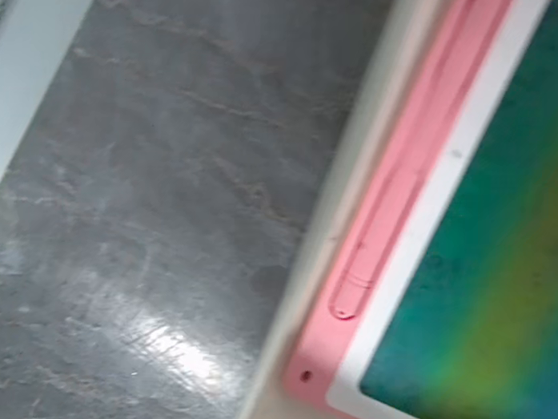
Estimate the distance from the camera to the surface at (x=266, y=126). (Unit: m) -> 0.171 m.
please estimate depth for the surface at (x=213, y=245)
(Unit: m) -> 0.178 m.
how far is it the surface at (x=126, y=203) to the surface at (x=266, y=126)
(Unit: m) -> 0.051 m.
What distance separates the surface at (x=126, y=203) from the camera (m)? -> 0.178 m.
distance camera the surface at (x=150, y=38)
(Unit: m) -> 0.171 m.
